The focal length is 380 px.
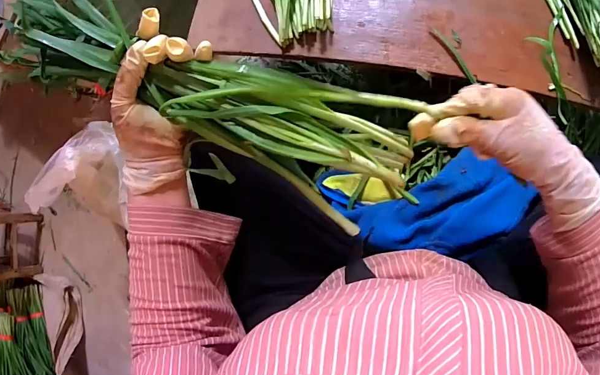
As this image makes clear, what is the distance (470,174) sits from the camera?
0.495 m

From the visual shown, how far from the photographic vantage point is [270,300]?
1.507 ft

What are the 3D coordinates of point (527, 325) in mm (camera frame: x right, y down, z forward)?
(144, 91, 200)

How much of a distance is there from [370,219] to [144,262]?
1.120 feet

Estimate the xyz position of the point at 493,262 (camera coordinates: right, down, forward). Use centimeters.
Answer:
(23.2, 9.2, 40.8)

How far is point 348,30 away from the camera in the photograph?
0.500 m

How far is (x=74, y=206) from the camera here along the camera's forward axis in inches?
39.82

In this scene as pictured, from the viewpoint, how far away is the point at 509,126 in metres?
0.264

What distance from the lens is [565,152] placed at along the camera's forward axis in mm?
246

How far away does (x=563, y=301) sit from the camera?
0.287 meters

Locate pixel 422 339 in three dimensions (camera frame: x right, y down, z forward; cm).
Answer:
(7.3, 9.5, 21.1)

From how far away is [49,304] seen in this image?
3.254ft

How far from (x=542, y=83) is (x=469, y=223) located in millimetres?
230

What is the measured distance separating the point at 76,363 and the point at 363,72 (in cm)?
115.6

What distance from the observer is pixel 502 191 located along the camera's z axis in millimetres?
477
